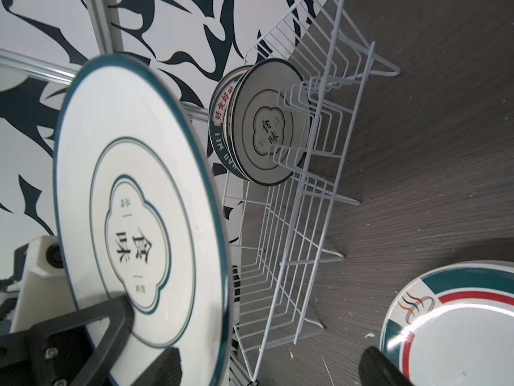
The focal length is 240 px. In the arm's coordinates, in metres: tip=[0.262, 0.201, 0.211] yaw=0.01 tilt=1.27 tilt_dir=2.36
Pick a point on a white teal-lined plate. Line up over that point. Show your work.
White teal-lined plate: pixel (512, 346)
Spot straight below the gripper: (507, 335)
Offset right in the image ~ 0.001 m
Offset up in the image ~ -0.006 m
Image right, in the arm's axes = (cos(yaw), sin(yaw)) = (cos(0.01), sin(0.01)) = (1.000, 0.010)
Image up, in the arm's axes = (-sin(yaw), cos(yaw)) = (-0.010, 1.000)
Move = offset right * image right + offset up * image up = 0.001 * (1.000, 0.010) + (-0.006) * (-0.010, 1.000) = (0.001, -0.006) m
Goal = tip + move = (0.262, 0.201) + (0.001, -0.006) = (0.263, 0.195) m
Distance to move = sqrt(0.001**2 + (-0.006)**2) = 0.006 m
Lined up before the move (within 0.02 m)? 0.006 < 0.02, so yes
